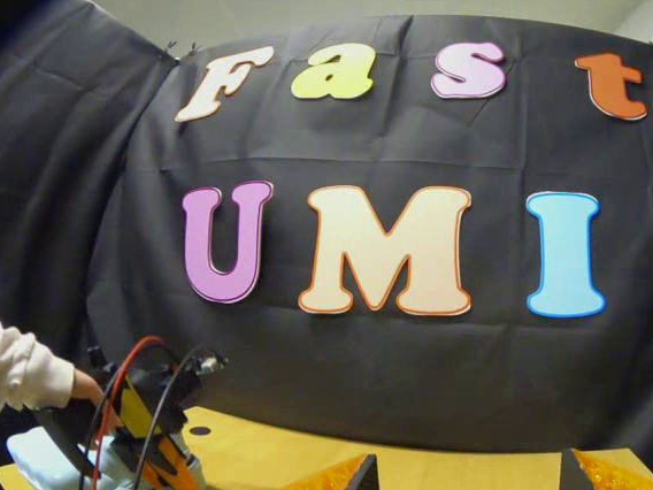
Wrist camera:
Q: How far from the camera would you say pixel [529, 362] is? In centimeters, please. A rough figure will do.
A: 66 cm
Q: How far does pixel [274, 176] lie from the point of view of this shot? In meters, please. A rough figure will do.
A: 1.04 m
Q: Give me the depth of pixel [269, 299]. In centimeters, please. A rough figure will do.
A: 91 cm
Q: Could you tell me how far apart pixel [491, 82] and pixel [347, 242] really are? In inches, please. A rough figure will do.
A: 27 in
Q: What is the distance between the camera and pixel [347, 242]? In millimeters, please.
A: 888 mm
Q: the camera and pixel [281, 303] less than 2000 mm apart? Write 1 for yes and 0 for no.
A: 1
